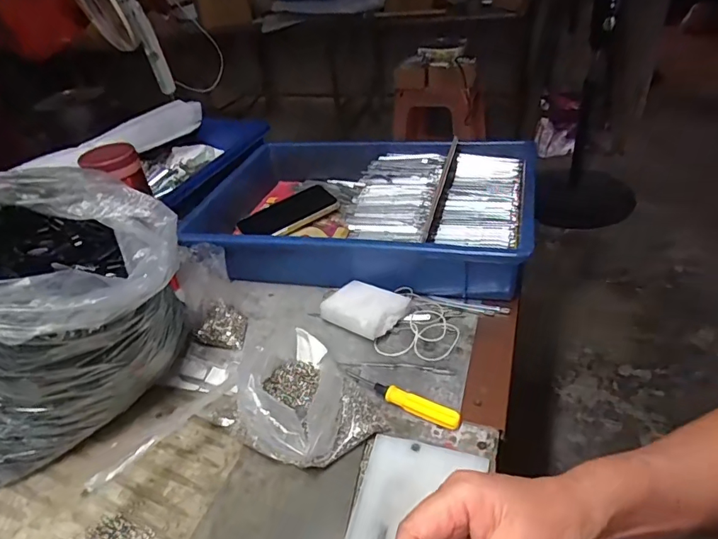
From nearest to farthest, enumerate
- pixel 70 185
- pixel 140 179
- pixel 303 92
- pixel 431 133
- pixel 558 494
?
1. pixel 558 494
2. pixel 70 185
3. pixel 140 179
4. pixel 431 133
5. pixel 303 92

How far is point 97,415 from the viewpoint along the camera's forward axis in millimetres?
413

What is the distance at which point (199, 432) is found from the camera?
445 mm

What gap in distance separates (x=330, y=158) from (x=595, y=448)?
0.854 m

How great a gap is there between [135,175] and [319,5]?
150.3cm

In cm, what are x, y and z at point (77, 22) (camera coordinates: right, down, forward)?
(-115.0, -100.8, 198.5)

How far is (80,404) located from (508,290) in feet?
1.383

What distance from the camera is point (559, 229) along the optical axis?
1676 mm

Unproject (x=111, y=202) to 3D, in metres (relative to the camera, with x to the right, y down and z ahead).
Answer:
(-0.220, -0.060, 0.431)

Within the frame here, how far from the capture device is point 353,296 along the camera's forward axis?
535mm

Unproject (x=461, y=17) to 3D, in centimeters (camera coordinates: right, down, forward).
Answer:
(32.3, -79.4, 153.2)

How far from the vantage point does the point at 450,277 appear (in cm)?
52.4

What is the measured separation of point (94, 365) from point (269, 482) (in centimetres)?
16.7

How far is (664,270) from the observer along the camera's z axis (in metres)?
1.381

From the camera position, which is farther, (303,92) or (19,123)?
(303,92)

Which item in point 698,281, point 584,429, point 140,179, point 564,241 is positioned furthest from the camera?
point 564,241

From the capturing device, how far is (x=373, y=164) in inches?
28.65

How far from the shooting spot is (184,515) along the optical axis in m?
0.385

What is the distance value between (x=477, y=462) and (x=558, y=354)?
0.946m

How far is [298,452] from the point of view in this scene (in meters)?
0.376

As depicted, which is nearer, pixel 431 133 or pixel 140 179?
pixel 140 179

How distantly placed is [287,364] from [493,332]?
0.220 meters

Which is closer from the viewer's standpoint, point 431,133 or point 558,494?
point 558,494
